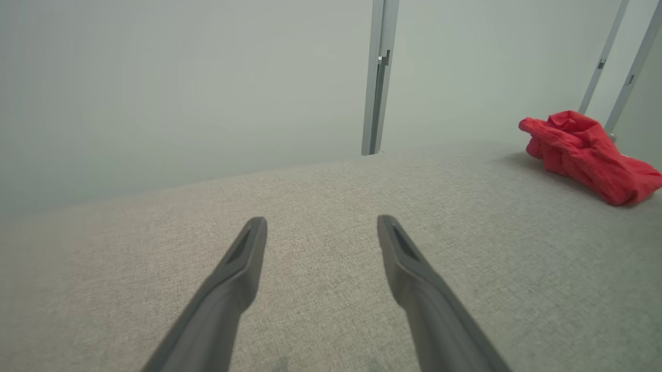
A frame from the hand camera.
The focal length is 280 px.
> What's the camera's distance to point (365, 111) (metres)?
0.740 m
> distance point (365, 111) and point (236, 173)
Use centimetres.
35.9 cm
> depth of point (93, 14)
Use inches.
17.3 in
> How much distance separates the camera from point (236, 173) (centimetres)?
65.2 cm
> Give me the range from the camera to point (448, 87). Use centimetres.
81.7 cm
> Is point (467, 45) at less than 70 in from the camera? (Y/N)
Y
